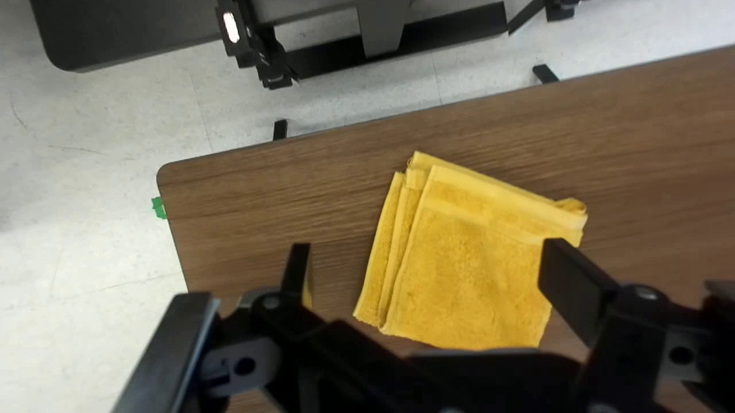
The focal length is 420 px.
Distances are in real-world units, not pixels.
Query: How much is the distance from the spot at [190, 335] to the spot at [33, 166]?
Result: 1394 mm.
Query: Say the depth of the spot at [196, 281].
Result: 432 mm.
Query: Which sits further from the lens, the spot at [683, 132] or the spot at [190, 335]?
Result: The spot at [683, 132].
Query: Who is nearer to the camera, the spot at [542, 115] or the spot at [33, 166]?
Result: The spot at [542, 115].
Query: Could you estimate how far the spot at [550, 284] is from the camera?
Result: 149 mm.
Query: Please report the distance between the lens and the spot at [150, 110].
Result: 1120 mm.
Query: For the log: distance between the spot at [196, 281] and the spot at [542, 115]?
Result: 372 mm.
